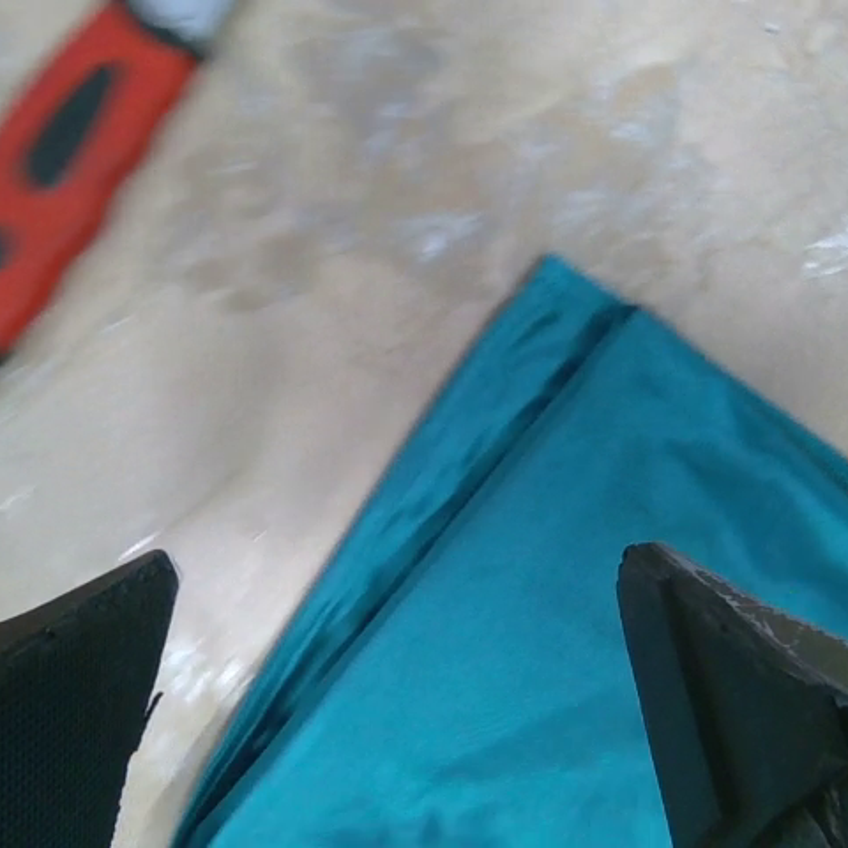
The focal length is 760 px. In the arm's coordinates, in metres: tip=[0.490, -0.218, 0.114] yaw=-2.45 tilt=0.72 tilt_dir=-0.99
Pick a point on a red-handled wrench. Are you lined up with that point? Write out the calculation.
Red-handled wrench: at (16, 225)
Spot straight below the gripper: (394, 478)
Gap right in the image: about -0.101 m
Gap up in the image: about 0.073 m
Image right, in the arm's axes = (cos(yaw), sin(yaw)) = (cos(-2.45), sin(-2.45)) = (-0.770, -0.638)
Image up, in the arm's axes = (-sin(yaw), cos(yaw)) = (0.638, -0.770)
Move = gap right * image right + gap up * image up = -0.101 * (-0.770, -0.638) + 0.073 * (0.638, -0.770) = (0.124, 0.008) m
Goal = tip + move = (0.490, -0.218) + (0.124, 0.008) = (0.614, -0.210) m
Distance to move = sqrt(0.124^2 + 0.008^2) = 0.124 m
Lined up (within 0.02 m)? 0.124 >= 0.02, so no
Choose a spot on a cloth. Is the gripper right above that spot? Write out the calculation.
Cloth: at (439, 728)
Spot straight below the gripper: (394, 478)
Gap right in the image: about 0.015 m
Gap up in the image: about -0.085 m
Image right, in the arm's axes = (cos(yaw), sin(yaw)) = (cos(-2.45), sin(-2.45)) = (-0.770, -0.638)
Image up, in the arm's axes = (-sin(yaw), cos(yaw)) = (0.638, -0.770)
Move = gap right * image right + gap up * image up = 0.015 * (-0.770, -0.638) + (-0.085) * (0.638, -0.770) = (-0.066, 0.056) m
Goal = tip + move = (0.490, -0.218) + (-0.066, 0.056) = (0.424, -0.162) m
Distance to move = sqrt((-0.066)^2 + 0.056^2) = 0.087 m
Lined up (within 0.02 m)? 0.087 >= 0.02, so no
